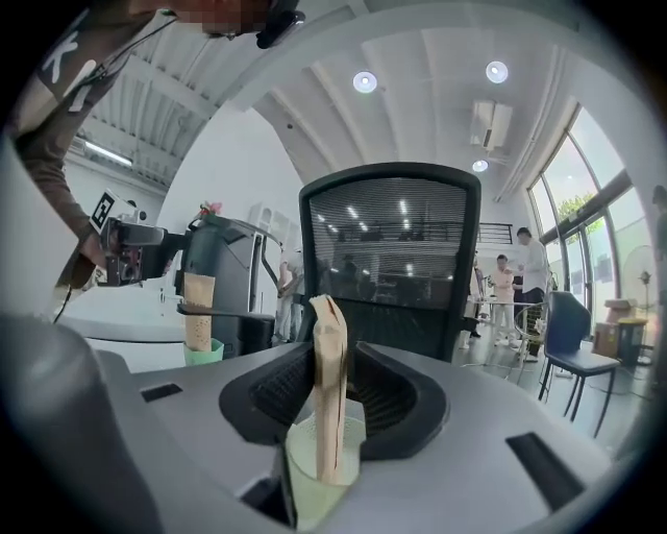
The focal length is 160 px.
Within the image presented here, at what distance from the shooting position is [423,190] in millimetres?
304

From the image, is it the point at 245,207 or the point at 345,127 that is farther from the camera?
the point at 345,127

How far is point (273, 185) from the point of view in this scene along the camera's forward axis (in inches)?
100.81

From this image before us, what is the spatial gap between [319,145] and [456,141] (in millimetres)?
4807

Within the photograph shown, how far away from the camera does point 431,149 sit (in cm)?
429.5

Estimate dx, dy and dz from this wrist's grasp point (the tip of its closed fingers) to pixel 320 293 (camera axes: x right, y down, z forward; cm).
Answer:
(-3.9, 3.5, 39.3)

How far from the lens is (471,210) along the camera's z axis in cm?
27.6

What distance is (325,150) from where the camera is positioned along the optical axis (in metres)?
5.397

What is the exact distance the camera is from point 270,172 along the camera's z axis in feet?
8.116

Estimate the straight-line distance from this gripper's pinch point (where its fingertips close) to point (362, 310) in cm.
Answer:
34.4

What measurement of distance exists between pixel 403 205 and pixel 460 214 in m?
0.131

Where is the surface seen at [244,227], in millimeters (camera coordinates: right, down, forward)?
(-622, -265, 987)

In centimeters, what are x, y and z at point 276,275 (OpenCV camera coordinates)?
(-49.5, 8.2, 130.0)

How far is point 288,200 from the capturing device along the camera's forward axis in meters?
2.958

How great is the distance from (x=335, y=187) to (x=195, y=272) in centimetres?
101.4

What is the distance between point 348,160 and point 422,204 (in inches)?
276.85

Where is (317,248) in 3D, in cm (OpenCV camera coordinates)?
(-5.3, -5.3, 47.5)

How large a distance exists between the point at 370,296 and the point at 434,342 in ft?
0.705

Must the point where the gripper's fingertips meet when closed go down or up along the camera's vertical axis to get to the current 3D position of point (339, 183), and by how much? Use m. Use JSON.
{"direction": "up", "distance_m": 0.264}

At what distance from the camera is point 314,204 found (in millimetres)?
435

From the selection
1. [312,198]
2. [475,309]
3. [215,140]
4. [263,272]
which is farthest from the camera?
[475,309]

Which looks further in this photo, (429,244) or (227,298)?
(227,298)

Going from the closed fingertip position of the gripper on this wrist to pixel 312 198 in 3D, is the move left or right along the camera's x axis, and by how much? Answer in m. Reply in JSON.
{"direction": "left", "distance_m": 0.058}

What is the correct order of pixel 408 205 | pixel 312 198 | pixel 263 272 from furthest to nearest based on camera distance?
pixel 263 272, pixel 312 198, pixel 408 205

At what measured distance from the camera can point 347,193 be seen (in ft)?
1.234

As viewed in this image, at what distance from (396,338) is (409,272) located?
7.02 inches

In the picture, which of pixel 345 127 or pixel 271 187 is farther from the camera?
pixel 345 127
